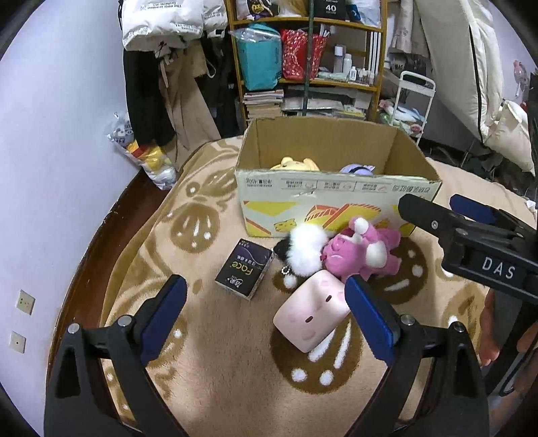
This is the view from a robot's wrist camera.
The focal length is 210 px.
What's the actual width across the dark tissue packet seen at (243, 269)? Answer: 48 mm
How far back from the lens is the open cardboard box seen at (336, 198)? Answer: 209 mm
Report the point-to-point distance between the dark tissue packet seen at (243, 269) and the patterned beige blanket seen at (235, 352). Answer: 99 mm
